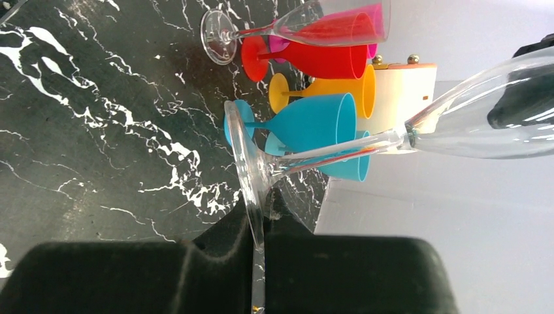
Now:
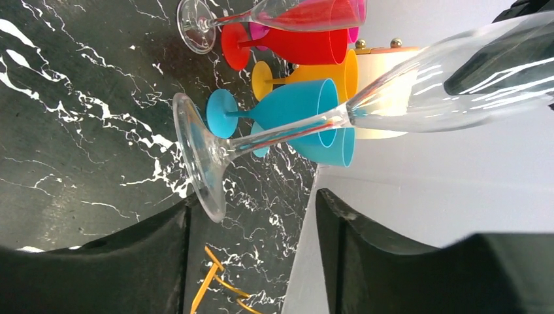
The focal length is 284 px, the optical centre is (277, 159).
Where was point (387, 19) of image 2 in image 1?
[404, 35]
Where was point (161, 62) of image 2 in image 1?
[183, 72]
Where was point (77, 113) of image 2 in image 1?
[102, 119]
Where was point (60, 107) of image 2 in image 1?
[87, 113]
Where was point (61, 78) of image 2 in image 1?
[90, 85]
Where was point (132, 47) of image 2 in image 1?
[158, 56]
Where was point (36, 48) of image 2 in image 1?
[69, 55]
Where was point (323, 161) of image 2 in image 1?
[337, 174]
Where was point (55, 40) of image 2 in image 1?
[87, 48]
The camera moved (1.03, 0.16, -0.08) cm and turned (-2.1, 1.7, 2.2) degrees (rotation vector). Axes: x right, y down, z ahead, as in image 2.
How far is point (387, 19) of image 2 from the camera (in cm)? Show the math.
In image 1: (404, 35)
Lens distortion: small
Without the rotation = (404, 35) rotated by (2.1, -1.7, -2.2) degrees = (391, 19)
Parallax in x = 391 - 387 = 4 px, too small to triangulate
Estimated depth ~ 77.2 cm
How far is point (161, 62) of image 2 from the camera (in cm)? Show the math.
In image 1: (183, 72)
Lens distortion: small
Without the rotation = (183, 72) rotated by (2.1, -1.7, -2.2) degrees = (169, 63)
Parallax in x = 169 - 161 = 8 px, too small to triangulate
Estimated depth ~ 32.1 cm
